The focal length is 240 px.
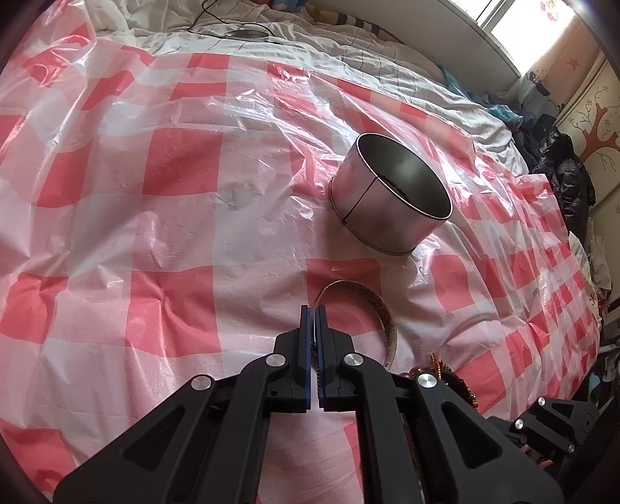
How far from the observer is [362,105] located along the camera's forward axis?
0.288 metres

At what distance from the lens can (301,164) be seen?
188 mm

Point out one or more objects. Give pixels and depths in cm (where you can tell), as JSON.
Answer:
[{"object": "open round metal tin", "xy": [391, 193], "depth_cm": 14.6}, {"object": "silver bangle", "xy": [382, 310]}, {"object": "round lid", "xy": [247, 34]}]

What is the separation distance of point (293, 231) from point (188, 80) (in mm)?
220

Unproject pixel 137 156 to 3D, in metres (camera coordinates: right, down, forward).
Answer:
(-0.120, -0.068, 0.126)

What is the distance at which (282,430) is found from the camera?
94mm

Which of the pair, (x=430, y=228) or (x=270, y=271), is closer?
(x=270, y=271)

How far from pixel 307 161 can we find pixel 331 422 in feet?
0.633

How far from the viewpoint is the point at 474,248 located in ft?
0.739

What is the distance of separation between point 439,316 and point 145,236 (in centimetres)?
22.2

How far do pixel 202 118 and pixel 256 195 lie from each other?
8.6 centimetres

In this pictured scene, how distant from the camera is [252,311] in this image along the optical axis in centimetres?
12.8

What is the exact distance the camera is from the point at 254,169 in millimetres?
169

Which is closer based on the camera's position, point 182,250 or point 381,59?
point 182,250

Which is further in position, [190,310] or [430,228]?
[430,228]

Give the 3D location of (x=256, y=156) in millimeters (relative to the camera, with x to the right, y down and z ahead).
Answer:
(-40, -76, 174)

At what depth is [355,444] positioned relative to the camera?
101 mm

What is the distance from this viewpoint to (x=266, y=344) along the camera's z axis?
12.2 cm
